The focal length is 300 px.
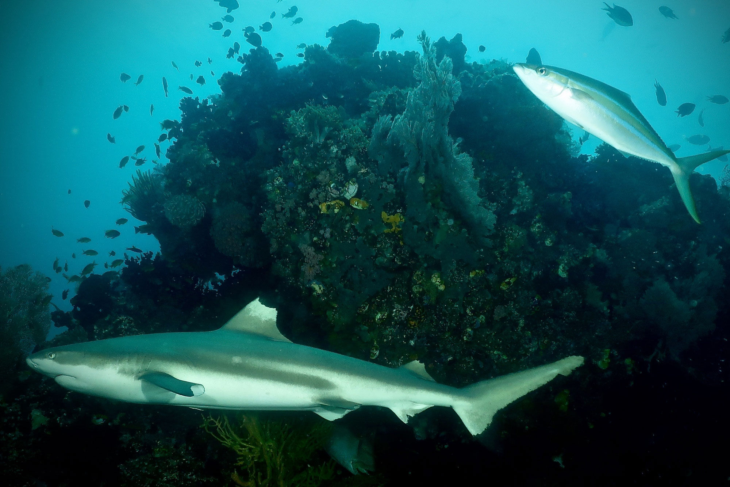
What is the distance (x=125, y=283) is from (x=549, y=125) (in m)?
12.9

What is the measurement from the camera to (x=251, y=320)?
132 inches

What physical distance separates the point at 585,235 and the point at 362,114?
593 cm

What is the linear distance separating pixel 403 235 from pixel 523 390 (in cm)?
271

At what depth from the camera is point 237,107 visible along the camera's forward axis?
1020 cm

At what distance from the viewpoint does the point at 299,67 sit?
11.7 m

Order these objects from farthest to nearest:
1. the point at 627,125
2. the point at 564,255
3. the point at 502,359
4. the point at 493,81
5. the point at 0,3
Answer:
the point at 0,3
the point at 493,81
the point at 564,255
the point at 502,359
the point at 627,125

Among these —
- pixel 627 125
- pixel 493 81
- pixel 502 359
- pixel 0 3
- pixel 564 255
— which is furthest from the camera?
pixel 0 3

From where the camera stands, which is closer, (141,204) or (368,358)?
(368,358)

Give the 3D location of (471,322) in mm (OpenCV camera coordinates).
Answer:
(1660, 1236, 4711)

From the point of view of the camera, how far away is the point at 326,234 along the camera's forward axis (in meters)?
5.04

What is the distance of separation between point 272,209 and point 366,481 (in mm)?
4710

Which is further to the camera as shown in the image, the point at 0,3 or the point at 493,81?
the point at 0,3

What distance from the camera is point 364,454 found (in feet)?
15.2

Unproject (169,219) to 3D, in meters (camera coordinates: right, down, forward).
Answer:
(-4.88, -0.60, 7.55)

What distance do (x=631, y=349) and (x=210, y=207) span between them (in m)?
9.22

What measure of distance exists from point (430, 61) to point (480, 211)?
9.66 feet

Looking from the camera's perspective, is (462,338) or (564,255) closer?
(462,338)

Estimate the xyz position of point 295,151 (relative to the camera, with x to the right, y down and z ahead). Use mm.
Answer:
(-1412, -1865, 6098)

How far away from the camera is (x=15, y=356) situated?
659 cm

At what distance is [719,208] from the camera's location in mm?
6730

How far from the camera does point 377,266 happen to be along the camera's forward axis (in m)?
4.86

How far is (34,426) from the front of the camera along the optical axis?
16.4 ft
